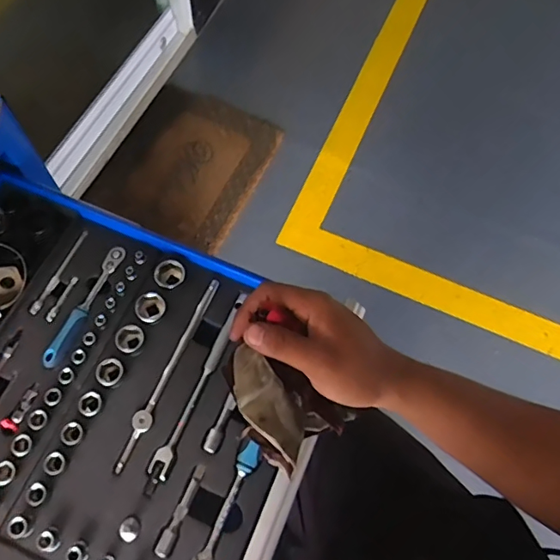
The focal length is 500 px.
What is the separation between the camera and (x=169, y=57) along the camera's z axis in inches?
65.69

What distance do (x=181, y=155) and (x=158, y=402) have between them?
121.7 centimetres

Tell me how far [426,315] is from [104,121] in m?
1.125

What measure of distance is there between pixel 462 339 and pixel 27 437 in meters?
1.205

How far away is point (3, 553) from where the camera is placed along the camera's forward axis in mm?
402

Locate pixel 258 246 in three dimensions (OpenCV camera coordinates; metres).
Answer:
(-0.065, -0.100, 1.474)

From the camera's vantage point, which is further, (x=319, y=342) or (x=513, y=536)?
(x=513, y=536)

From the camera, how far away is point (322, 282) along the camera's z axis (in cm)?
145.5

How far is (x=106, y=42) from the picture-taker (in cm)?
199.9

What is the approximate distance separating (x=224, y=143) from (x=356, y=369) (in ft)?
4.358

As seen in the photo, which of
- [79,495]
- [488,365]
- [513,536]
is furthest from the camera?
[488,365]

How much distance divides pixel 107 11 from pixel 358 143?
116.8 centimetres

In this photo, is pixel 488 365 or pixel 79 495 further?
pixel 488 365

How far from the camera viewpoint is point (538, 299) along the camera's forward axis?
1610 mm

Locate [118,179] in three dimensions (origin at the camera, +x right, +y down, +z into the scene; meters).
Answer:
(-0.473, -0.297, 1.463)

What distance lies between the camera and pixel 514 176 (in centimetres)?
145.9

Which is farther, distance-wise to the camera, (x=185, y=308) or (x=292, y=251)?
(x=292, y=251)

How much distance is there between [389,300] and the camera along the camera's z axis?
143.4 centimetres

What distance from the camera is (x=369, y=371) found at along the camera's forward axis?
1.227 ft

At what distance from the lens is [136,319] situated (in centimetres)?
46.8

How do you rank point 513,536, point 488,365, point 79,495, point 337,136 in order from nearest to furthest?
point 79,495 → point 513,536 → point 488,365 → point 337,136

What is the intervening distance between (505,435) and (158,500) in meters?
0.289

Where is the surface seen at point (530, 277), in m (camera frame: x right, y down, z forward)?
(0.787, -0.007, 1.565)
